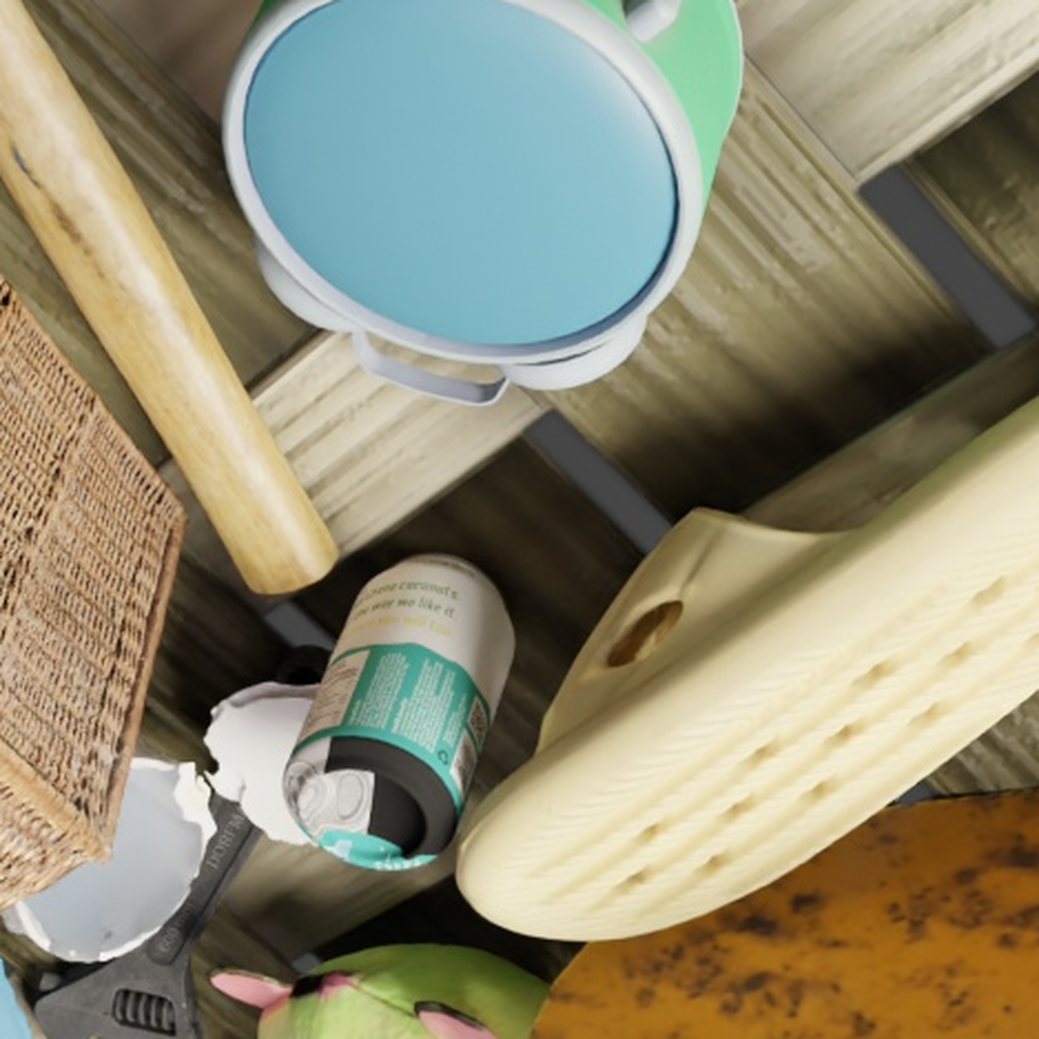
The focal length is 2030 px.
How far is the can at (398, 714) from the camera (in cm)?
63.4
